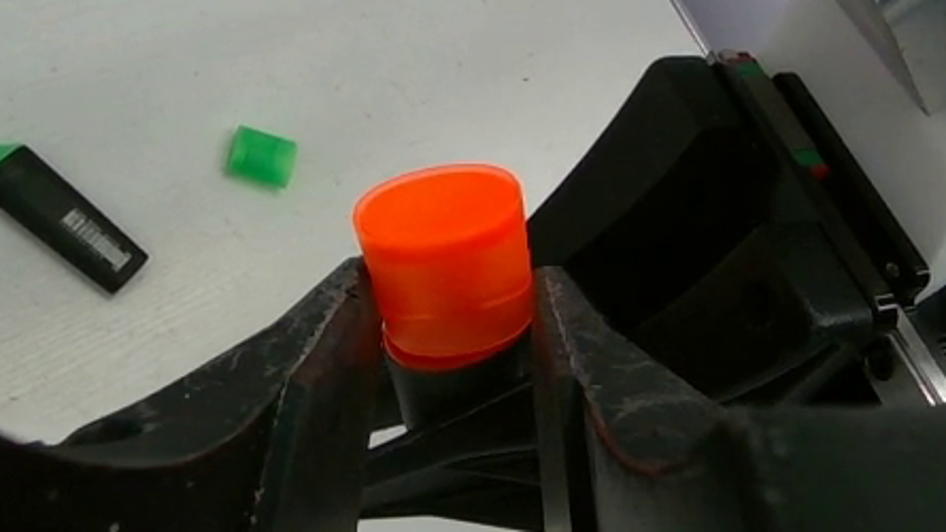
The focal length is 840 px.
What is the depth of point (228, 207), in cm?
41.9
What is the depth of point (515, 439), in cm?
16.2
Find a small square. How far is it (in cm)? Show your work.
Location: (262, 158)
Edge pixels: (230, 148), (293, 167)
Apparent span = sqrt((293 - 230)^2 + (167 - 148)^2) = 66 px
True span: about 3.3 cm
Distance = focal length * true span / apparent span = 840 * 3.3 / 66 = 42.0 cm
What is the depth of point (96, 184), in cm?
38.9
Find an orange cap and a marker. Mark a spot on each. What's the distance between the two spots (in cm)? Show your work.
Orange cap: pixel (443, 228), depth: about 12.8 cm
Marker: pixel (13, 175), depth: about 35.6 cm
Offset across the image: about 19.6 cm
Depth offset = 35.6 - 12.8 = 22.8 cm
Total distance = sqrt(offset across the image^2 + depth offset^2) = sqrt(19.6^2 + 22.8^2) = 30.1 cm
